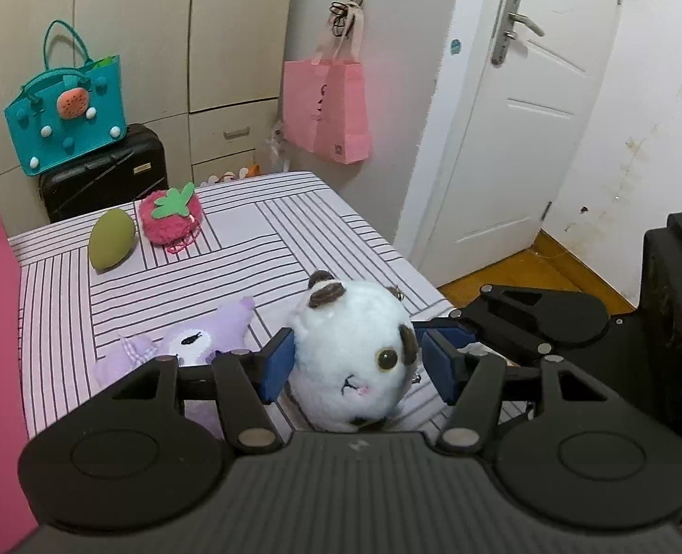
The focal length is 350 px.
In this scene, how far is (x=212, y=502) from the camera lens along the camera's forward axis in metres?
0.04

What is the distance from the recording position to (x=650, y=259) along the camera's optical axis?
10.4 cm

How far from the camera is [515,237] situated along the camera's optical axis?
4.399 feet

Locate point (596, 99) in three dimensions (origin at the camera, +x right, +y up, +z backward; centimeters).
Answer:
(103.9, 71.3, -99.1)

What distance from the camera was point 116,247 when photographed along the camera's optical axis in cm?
24.1

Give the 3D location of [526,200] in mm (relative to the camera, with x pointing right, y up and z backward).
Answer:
(714, 288, -1180)

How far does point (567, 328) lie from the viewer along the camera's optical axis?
0.478 feet

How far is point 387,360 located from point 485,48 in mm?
770

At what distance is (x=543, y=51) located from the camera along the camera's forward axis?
686mm

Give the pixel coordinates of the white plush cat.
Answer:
(353, 364)

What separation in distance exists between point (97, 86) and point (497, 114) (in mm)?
979

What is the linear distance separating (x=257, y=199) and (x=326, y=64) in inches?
25.18

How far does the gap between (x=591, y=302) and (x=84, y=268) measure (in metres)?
0.37

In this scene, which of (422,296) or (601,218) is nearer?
(422,296)

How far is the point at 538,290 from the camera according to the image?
6.98 inches

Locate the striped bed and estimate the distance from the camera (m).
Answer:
(176, 290), 0.245 m

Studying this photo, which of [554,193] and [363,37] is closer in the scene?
[363,37]

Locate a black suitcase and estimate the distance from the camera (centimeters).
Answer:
(106, 174), 65.1 centimeters

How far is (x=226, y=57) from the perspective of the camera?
86.5 centimetres

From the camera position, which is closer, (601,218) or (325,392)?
(325,392)
